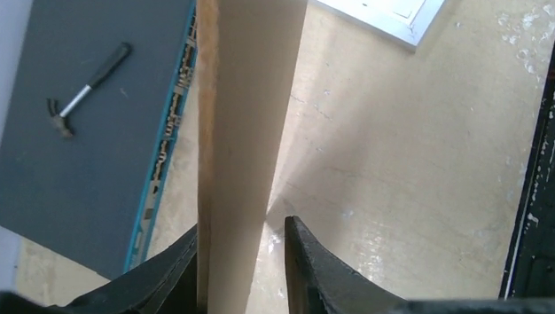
Now determine: the surface at (74, 221) or the surface at (369, 199), which is farther from the camera? Tell me briefly.

My answer is the surface at (74, 221).

How far is the surface at (377, 34) from me, looking through this camera? In cm, please. Tell me briefly.

46.4 cm or so.

What's the straight distance from the surface at (175, 105) over to the surface at (74, 221)? In cm, please. Tell me briefly.

roughly 22.7 cm

How much further from the lens than the surface at (518, 57) is the surface at (175, 105)? In cm, please. Tell me briefly.

It's 10.5 cm deeper.

What depth would a depth sensor at the camera report for the surface at (494, 180)? In cm, please. Tell me briefly.

Roughly 42.0 cm.

Find the distance between the surface at (482, 65) and the camera. In cm, please. Tell me briefly.

The surface at (482, 65) sits about 42.8 cm away.

